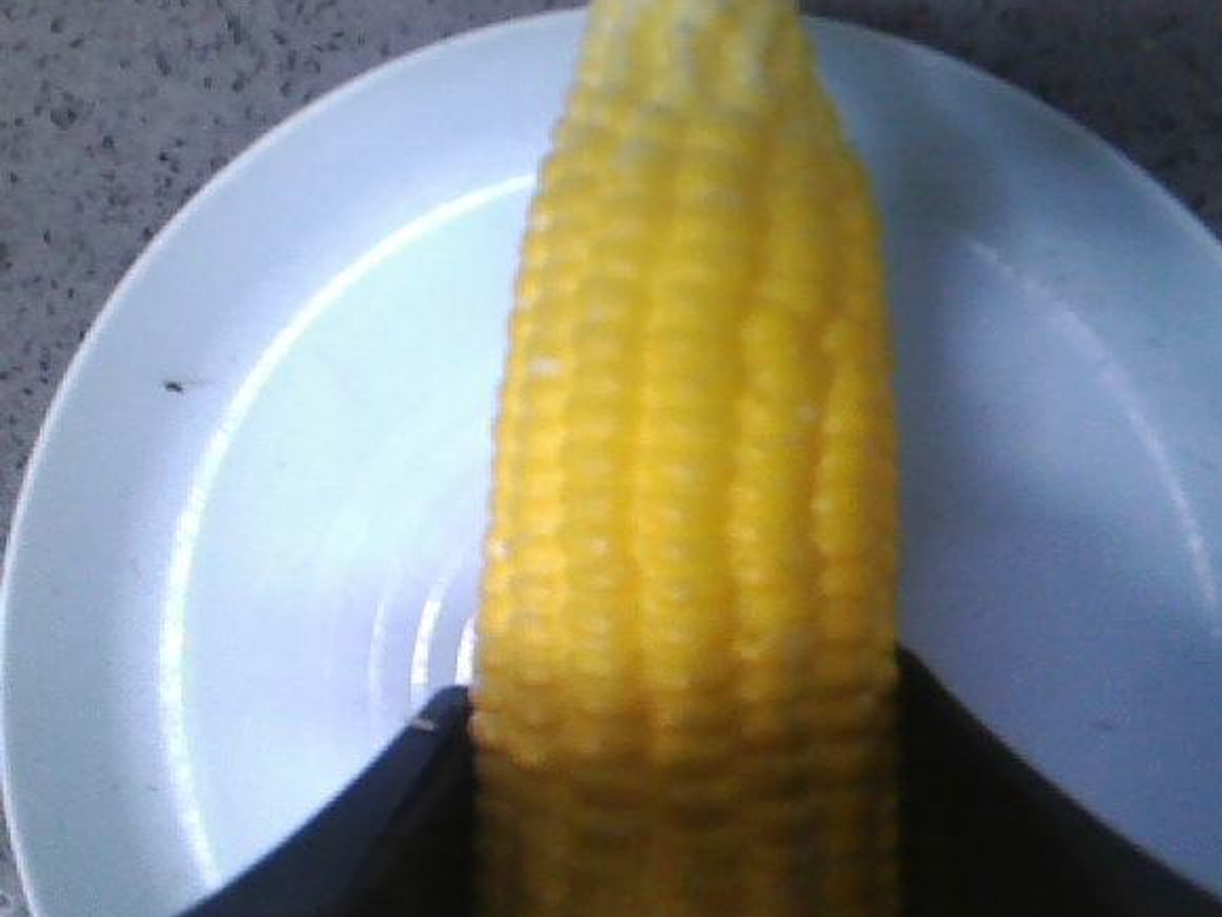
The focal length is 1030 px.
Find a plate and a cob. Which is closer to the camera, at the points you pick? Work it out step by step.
Plate: at (241, 572), depth ≈ 16.1 cm
Cob: at (685, 684), depth ≈ 9.5 cm
Depths: 9.5 < 16.1
Answer: cob
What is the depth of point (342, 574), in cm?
15.9
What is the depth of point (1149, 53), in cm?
13.4
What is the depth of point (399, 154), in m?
0.142
